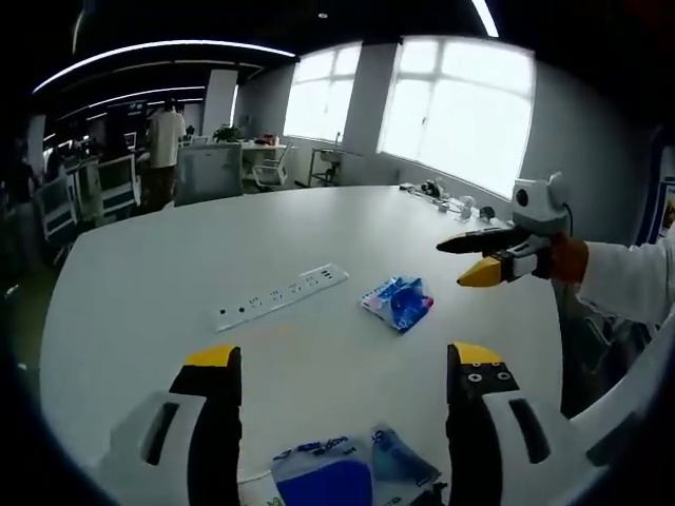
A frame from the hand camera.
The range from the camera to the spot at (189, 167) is 104.5 cm.
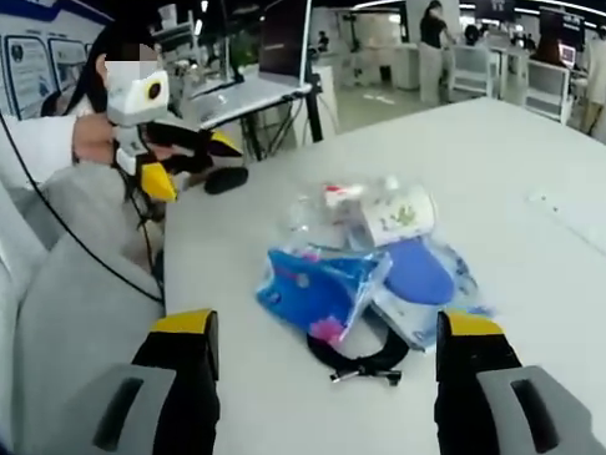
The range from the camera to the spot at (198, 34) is 341.4 cm.
